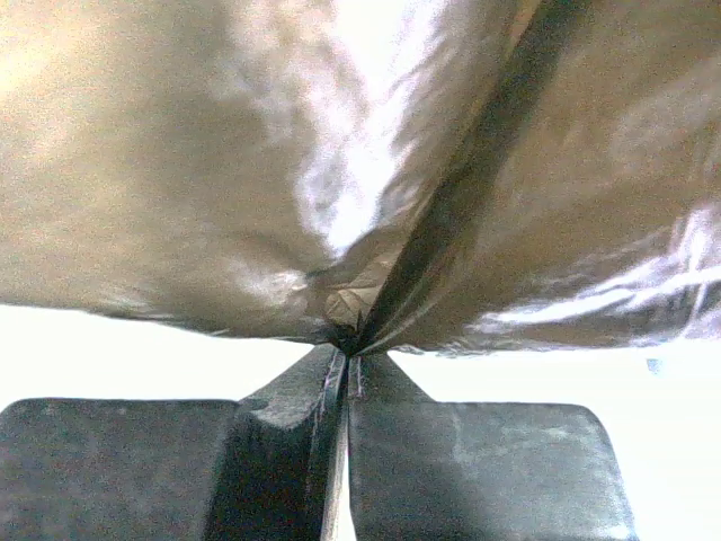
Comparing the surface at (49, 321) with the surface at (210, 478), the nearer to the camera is the surface at (210, 478).
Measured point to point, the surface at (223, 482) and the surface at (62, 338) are 0.175 m apart.
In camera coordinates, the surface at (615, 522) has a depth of 0.028 m.
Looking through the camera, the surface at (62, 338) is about 0.170 m away.
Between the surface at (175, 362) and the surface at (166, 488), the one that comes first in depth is the surface at (166, 488).
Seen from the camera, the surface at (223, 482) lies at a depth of 0.033 m.
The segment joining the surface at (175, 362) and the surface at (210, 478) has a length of 0.181 m.
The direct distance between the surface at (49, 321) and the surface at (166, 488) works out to 0.175 m.
